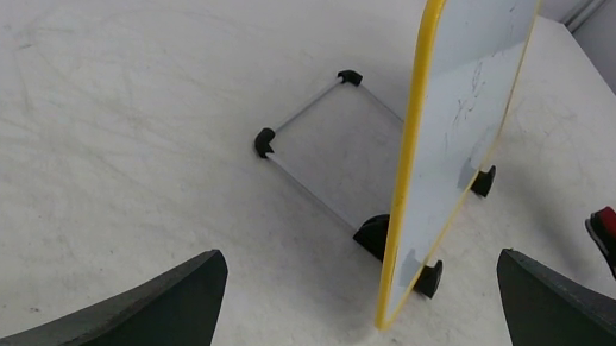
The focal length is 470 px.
Question: Is the whiteboard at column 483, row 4 right of the gripper or left of it?
Answer: right

Question: What's the camera's distance to the whiteboard (inches)?
Answer: 8.7

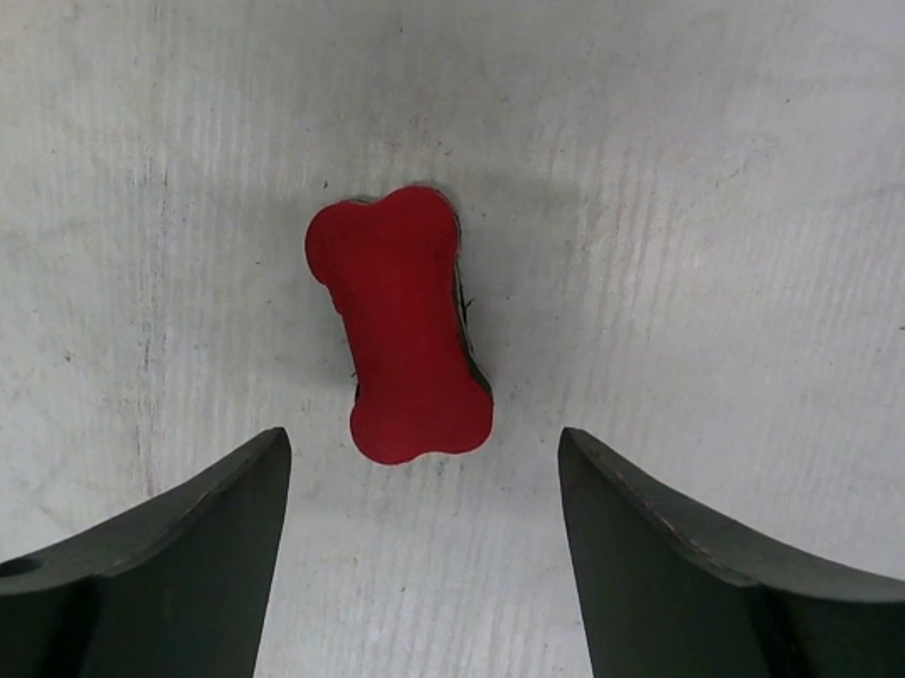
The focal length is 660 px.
Question: What's the camera's distance to the small red eraser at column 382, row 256 (inches)?
Answer: 6.4

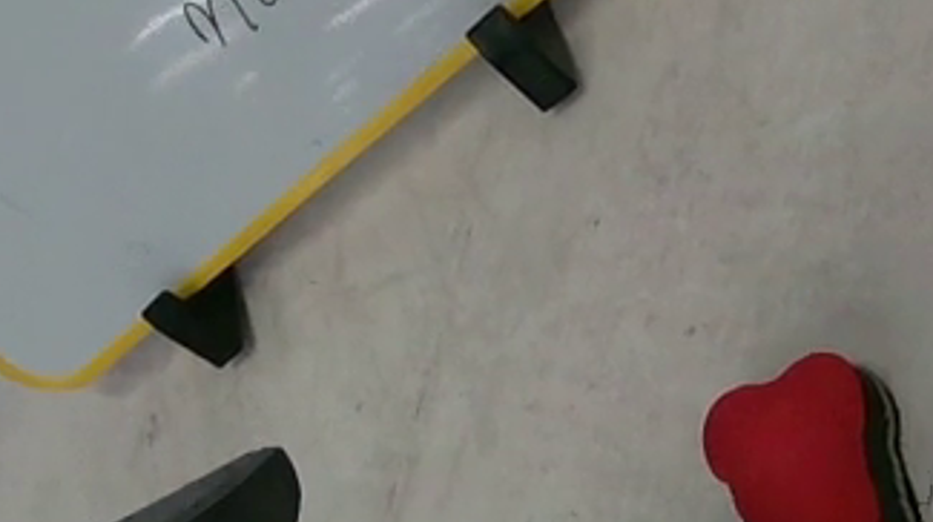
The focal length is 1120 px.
Question: What's the camera's distance to the small red eraser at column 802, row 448 (inches)?
Answer: 9.0

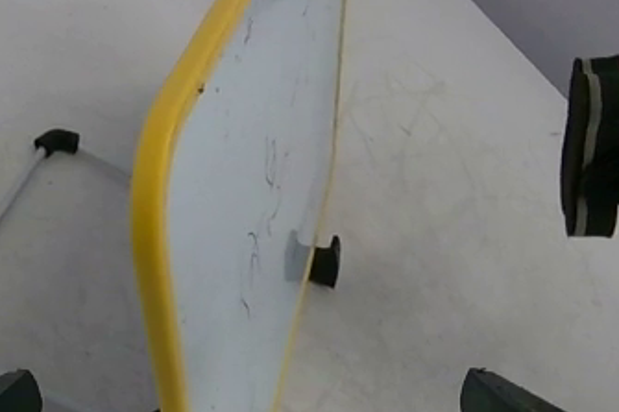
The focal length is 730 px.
Question: What's the camera's distance to the whiteboard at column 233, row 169 (inches)?
Answer: 6.9

